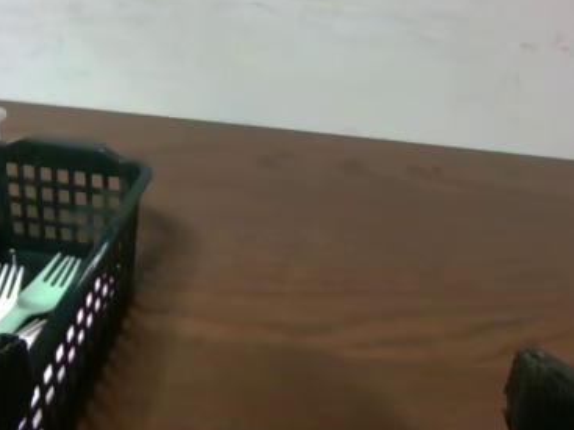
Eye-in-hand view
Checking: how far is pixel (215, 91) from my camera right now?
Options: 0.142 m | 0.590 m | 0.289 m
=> 0.590 m
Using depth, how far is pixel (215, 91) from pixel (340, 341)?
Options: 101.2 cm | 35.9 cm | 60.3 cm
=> 35.9 cm
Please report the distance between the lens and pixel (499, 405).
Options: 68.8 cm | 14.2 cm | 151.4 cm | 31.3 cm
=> 31.3 cm
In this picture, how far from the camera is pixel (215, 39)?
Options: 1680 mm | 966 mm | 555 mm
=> 555 mm
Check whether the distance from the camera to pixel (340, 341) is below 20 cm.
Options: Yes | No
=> No
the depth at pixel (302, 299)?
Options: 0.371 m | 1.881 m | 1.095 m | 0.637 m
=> 0.371 m
